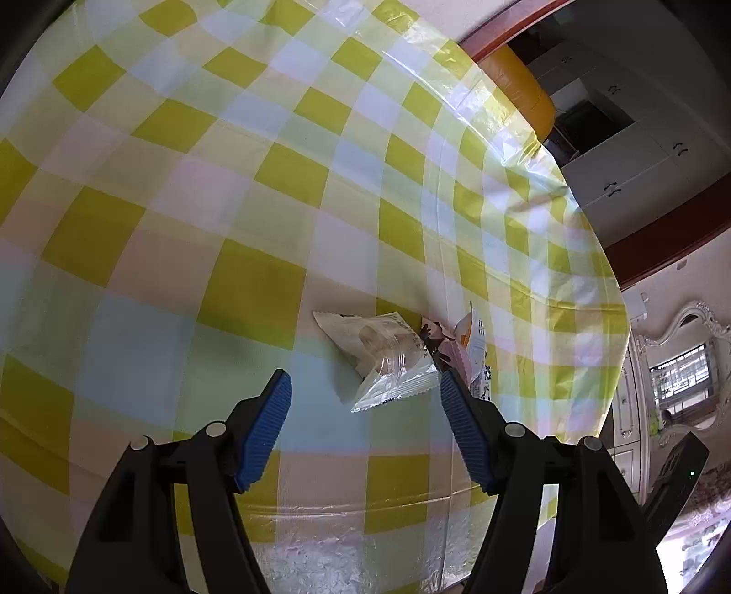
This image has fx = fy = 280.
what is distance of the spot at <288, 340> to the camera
15.7cm
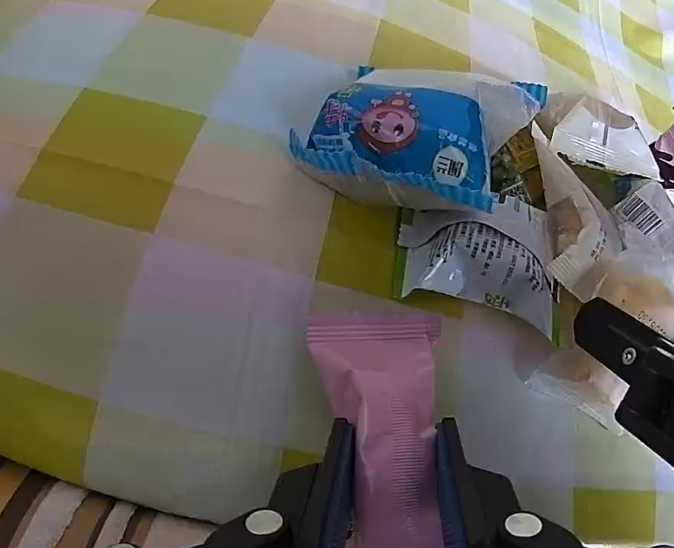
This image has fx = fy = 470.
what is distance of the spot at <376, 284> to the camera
16.7cm
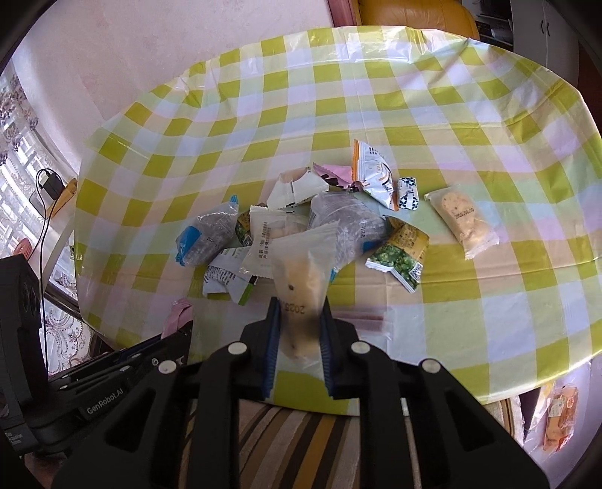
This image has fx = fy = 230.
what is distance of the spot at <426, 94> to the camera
31.8cm
